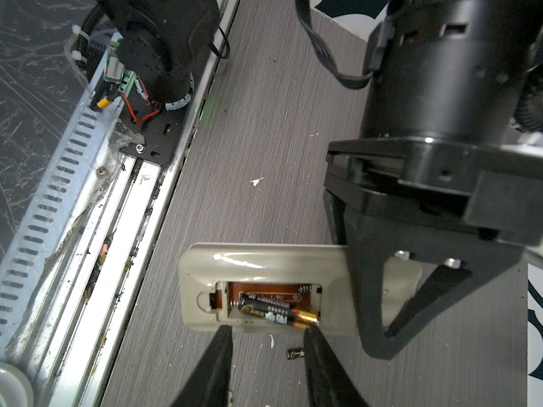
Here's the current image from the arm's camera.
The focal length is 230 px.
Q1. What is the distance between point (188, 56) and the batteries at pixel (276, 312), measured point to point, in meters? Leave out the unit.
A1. 0.222

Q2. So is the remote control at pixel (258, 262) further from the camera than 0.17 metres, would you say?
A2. No

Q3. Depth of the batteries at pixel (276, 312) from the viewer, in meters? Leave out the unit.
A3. 0.118

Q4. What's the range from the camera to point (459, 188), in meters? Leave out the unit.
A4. 0.065

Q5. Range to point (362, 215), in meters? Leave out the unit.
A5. 0.088

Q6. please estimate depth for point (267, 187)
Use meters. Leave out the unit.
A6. 0.336

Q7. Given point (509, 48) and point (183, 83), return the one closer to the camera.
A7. point (509, 48)

